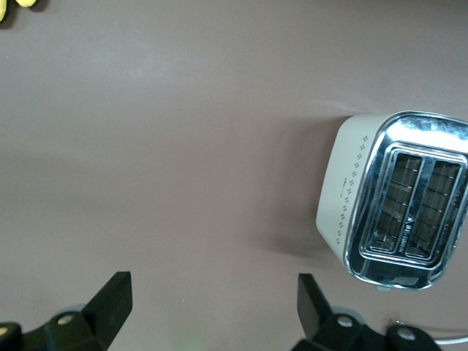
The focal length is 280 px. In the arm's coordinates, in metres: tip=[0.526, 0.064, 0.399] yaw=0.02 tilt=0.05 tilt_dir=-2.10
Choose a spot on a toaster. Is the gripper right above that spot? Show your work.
Toaster: pixel (392, 210)
Where the gripper would land: (233, 175)
Gap right in the picture ≈ 0.229 m
Gap up in the picture ≈ -0.029 m
Picture right, in the arm's axes = (cos(yaw), sin(yaw)) = (cos(0.02), sin(0.02)) = (1.000, 0.020)
Picture up, in the arm's axes = (-sin(yaw), cos(yaw)) = (-0.020, 1.000)
Move = gap right × picture right + gap up × picture up = 0.229 × (1.000, 0.020) + (-0.029) × (-0.020, 1.000) = (0.230, -0.024) m
New position = tip + move = (0.526, 0.064) + (0.230, -0.024) = (0.756, 0.040) m
Length of the move = √(0.230² + (-0.024)²) = 0.231 m
Lined up (within 0.02 m)? 0.231 ≥ 0.02, so no
